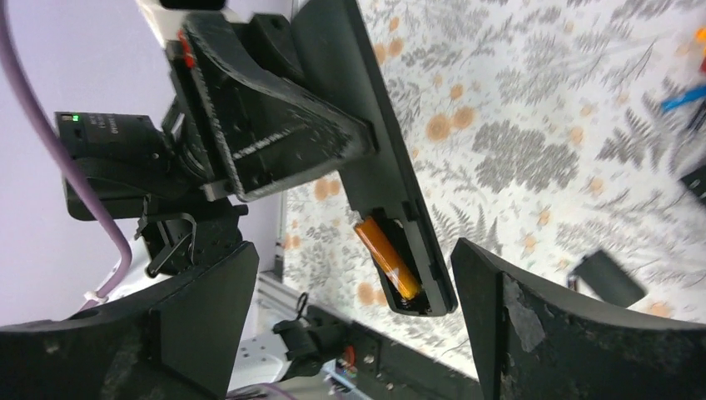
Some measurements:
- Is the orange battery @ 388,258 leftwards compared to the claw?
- nope
